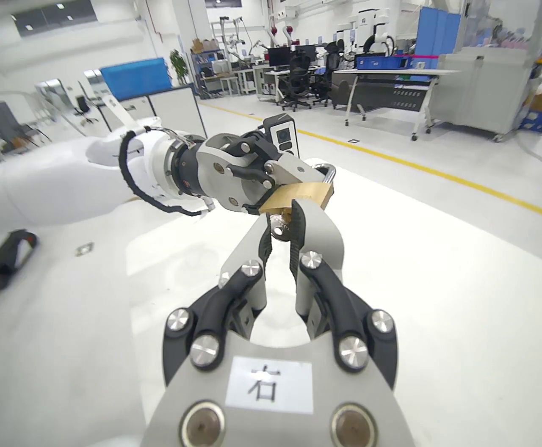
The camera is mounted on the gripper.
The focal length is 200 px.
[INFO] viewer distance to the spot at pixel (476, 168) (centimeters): 178.7
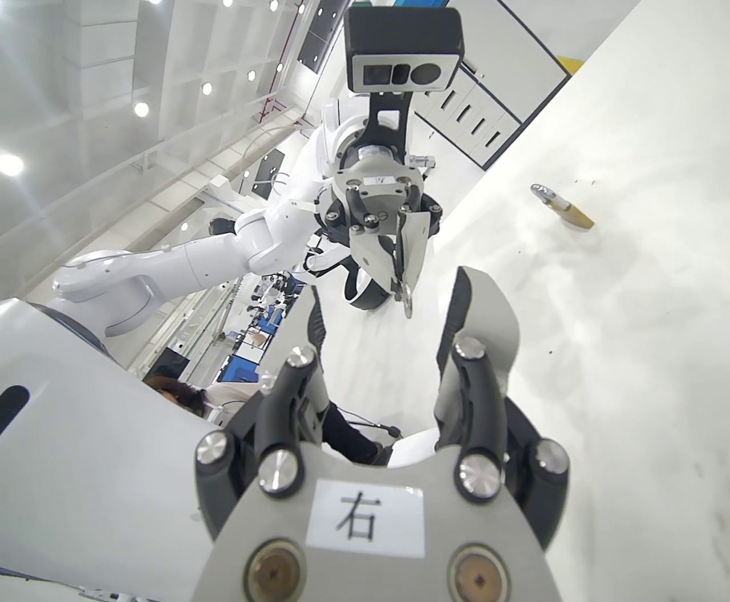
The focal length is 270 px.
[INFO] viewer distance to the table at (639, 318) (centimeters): 18.3
